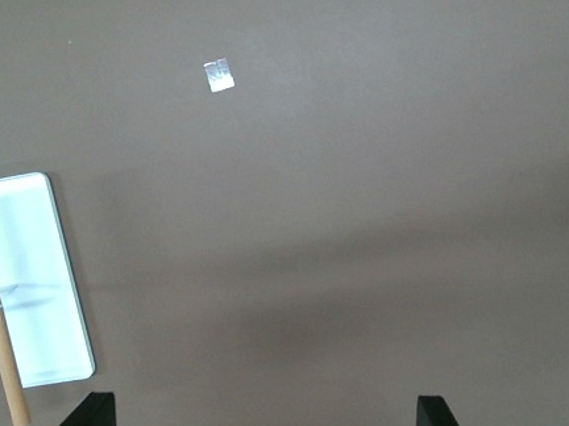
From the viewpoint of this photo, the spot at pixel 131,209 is 57cm away.
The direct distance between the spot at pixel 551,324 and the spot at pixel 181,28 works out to 52cm.
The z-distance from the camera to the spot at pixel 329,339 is 58cm.
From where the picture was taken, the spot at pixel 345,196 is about 55cm away.
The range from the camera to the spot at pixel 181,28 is 54cm.
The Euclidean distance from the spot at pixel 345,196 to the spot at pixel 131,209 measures 24cm.
